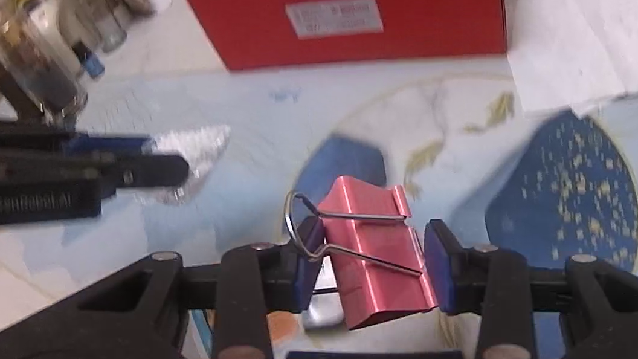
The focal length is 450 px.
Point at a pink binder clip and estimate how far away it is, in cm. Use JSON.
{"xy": [370, 243], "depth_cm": 13.5}
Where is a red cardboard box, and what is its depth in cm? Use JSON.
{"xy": [266, 3], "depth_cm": 36.8}
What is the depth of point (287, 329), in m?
0.255
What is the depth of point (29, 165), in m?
0.139
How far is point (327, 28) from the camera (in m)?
0.381
